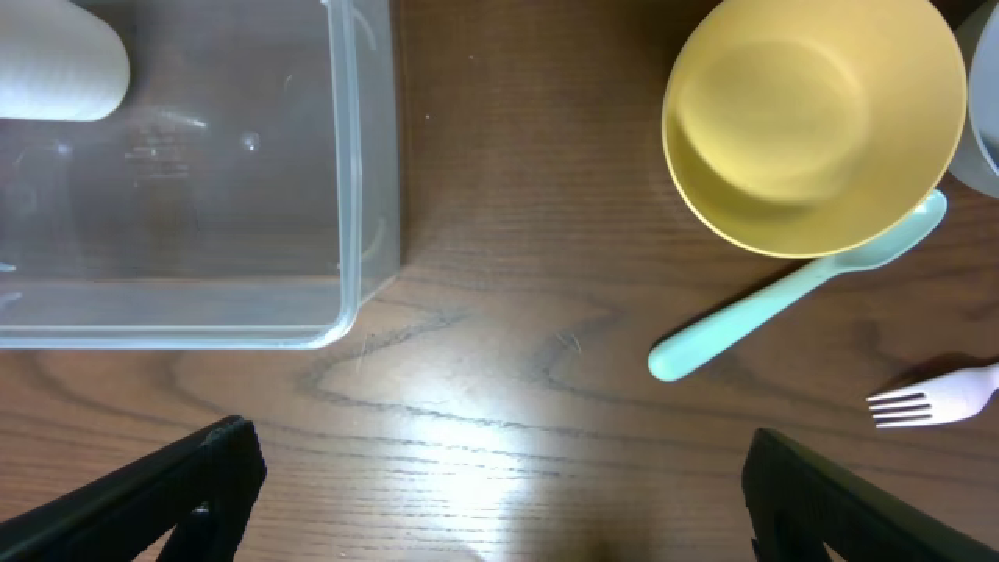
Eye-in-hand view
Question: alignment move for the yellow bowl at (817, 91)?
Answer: Just 15.7 cm to the right and 5.3 cm up.

